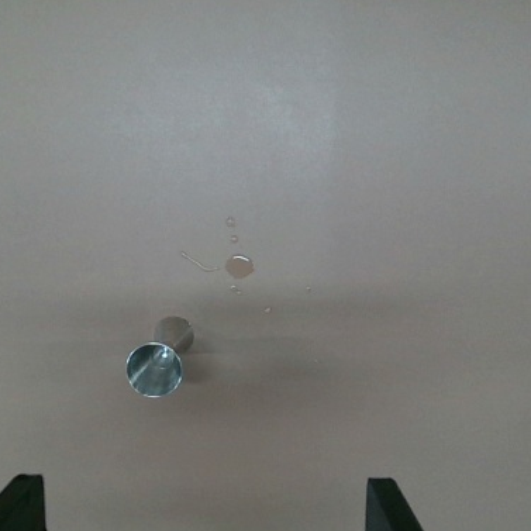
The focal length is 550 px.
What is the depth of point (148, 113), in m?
0.53
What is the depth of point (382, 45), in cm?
52.0
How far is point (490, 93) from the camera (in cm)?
52.7
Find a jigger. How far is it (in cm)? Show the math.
Pixel: (155, 364)
Edge pixels: (136, 349), (180, 362)
Size in pixels = √((180 - 136)² + (362 - 349)²) = 46 px
Actual size ≈ 4.0 cm
Distance from the camera = focal length × actual size / size in pixels = 550 × 4.0 / 46 = 47.8 cm
